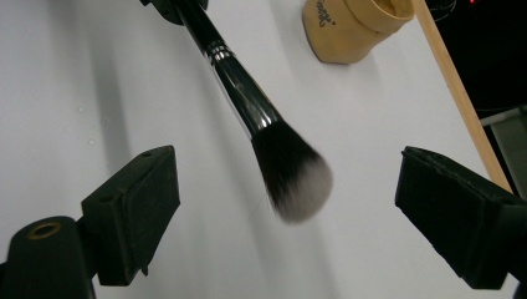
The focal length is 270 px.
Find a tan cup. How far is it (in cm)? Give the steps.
Position in the image: (348, 25)
Edges: (306, 31), (395, 31)
Span in the image = 395 - 306 = 89 px
Physical span ≈ 8.2 cm
Distance = focal length × physical span / span in the image = 270 × 8.2 / 89 = 24.9 cm
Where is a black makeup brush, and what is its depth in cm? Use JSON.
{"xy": [293, 166], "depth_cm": 9.9}
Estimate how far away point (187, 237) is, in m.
0.175
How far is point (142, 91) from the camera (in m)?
0.189
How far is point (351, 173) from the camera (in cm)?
25.3
